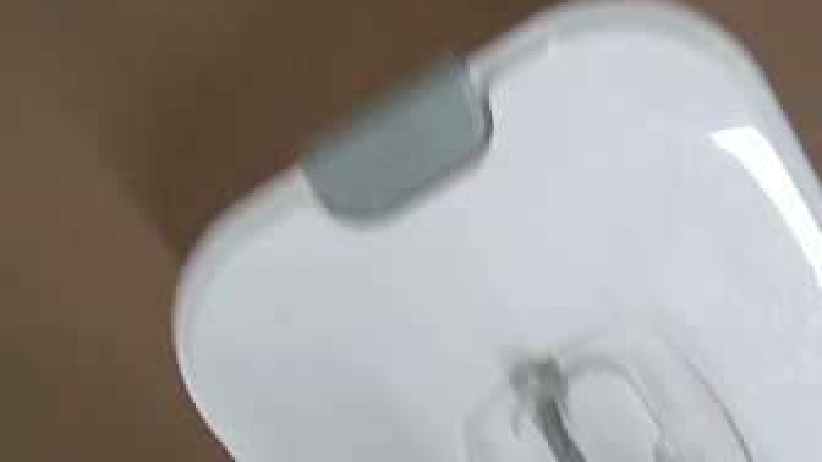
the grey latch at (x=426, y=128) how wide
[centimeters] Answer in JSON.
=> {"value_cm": 3.2}
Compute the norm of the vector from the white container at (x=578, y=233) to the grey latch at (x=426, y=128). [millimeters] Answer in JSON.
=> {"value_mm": 65}
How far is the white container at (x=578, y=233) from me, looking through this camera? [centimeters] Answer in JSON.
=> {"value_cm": 33.9}
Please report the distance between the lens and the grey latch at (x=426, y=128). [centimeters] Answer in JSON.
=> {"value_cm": 31.5}
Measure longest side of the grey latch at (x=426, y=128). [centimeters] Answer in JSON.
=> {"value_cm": 6.3}
